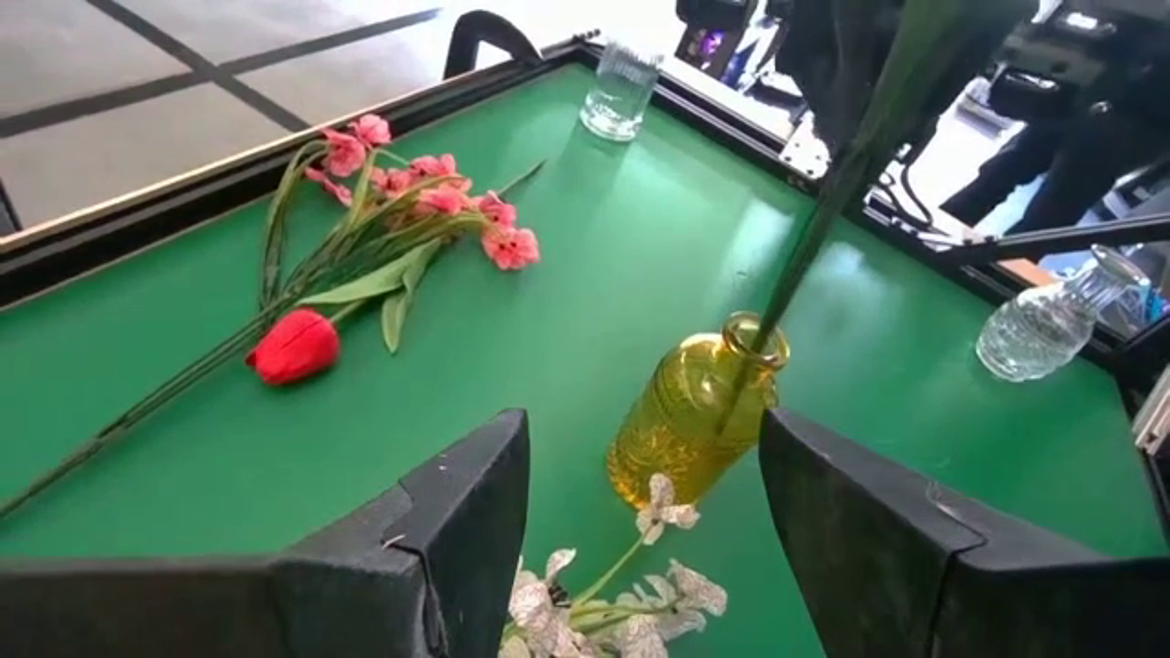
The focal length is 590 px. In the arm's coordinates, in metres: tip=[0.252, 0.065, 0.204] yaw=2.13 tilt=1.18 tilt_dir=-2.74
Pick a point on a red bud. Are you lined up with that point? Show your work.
Red bud: pixel (293, 344)
Going straight down, the gripper lands: below the picture
Error right in the picture ~ -0.115 m
Error up in the picture ~ 0.159 m
Picture right, in the arm's axes = (cos(yaw), sin(yaw)) = (cos(2.13), sin(2.13)) = (-0.531, 0.848)
Picture up, in the arm's axes = (-sin(yaw), cos(yaw)) = (-0.848, -0.531)
Move = error right * picture right + error up * picture up = -0.115 * (-0.531, 0.848) + 0.159 * (-0.848, -0.531) = (-0.074, -0.182) m
Target = tip + move = (0.252, 0.065) + (-0.074, -0.182) = (0.178, -0.117) m
Distance to move = sqrt((-0.074)**2 + (-0.182)**2) = 0.196 m
Lined up (within 0.02 m)? 0.196 >= 0.02, so no
